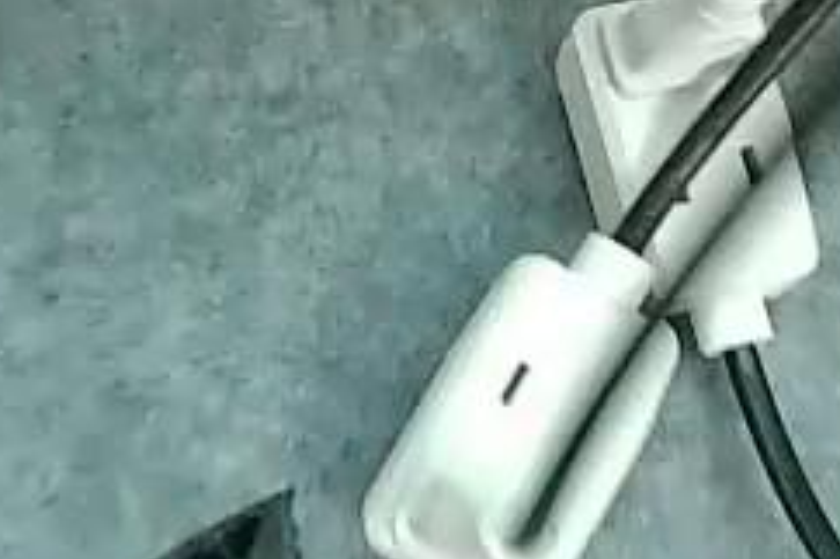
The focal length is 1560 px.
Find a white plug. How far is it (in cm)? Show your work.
Position in the image: (511, 460)
Endpoints: (442, 368), (626, 472)
Size in the image = sqrt((626 - 442)**2 + (472 - 368)**2) = 211 px
Actual size ~ 3.2 cm
Depth = focal length * actual size / size in the image = 1560 * 3.2 / 211 = 23.7 cm
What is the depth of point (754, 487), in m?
0.252
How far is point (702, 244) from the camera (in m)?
0.241
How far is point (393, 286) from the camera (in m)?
0.254
